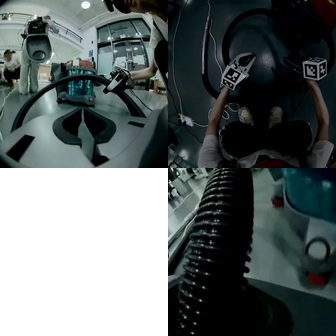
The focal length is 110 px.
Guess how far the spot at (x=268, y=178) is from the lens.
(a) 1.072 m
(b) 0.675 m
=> (b)
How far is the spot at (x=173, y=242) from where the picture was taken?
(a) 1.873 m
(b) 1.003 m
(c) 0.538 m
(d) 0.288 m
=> (c)
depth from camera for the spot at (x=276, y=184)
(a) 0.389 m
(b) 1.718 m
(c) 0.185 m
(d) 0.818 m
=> (a)
